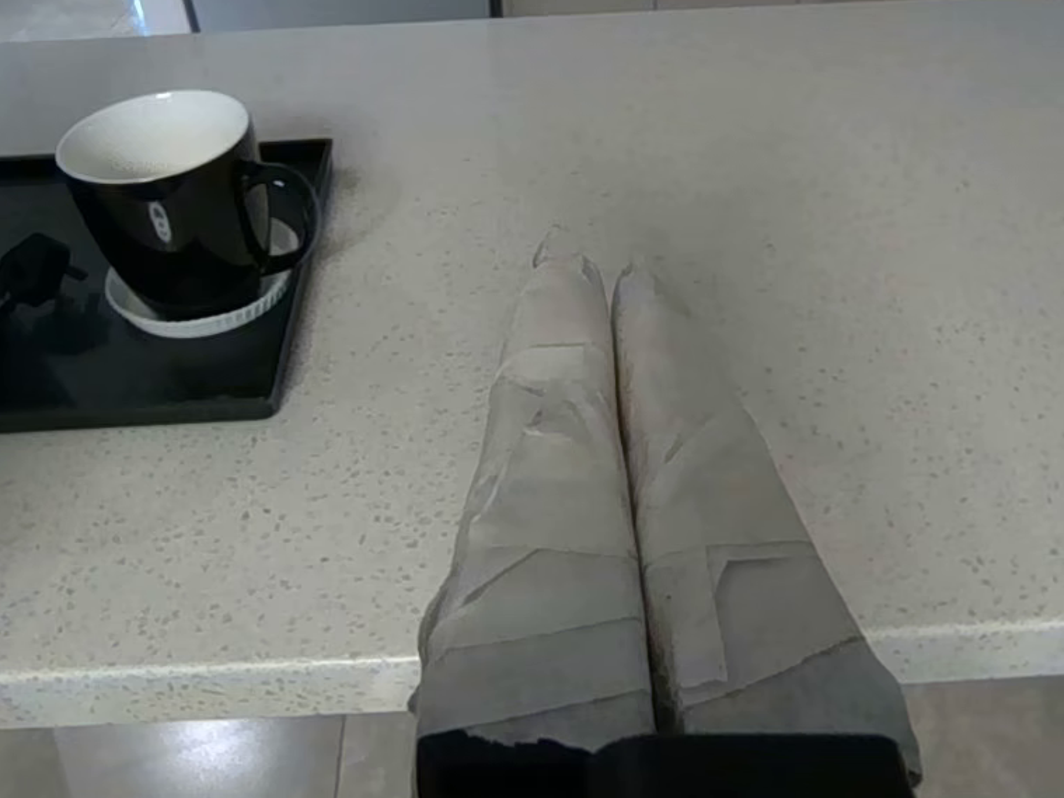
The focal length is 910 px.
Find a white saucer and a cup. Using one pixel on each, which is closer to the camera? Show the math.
White saucer: at (205, 326), depth: about 44.3 cm
Cup: at (142, 192), depth: about 39.7 cm
Compare the depths: 39.7 < 44.3
Answer: cup
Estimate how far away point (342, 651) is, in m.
0.327
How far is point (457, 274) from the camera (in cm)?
47.5
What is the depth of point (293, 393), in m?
0.417
